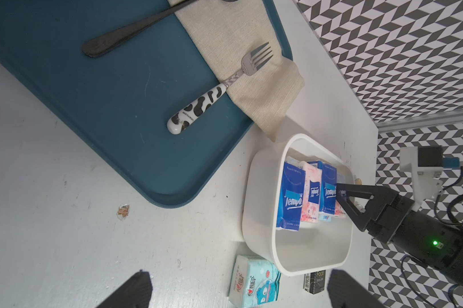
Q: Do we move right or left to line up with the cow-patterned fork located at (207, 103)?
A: To grasp the cow-patterned fork located at (207, 103), the jaws have to slide left.
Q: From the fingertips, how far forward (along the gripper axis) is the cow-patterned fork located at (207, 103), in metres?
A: For the fingertips to be even with the cow-patterned fork located at (207, 103), the arm must advance 0.156m.
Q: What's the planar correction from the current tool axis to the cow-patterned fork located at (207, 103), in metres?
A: The alignment correction needed for the cow-patterned fork located at (207, 103) in gripper coordinates is 0.021m to the left and 0.049m up.
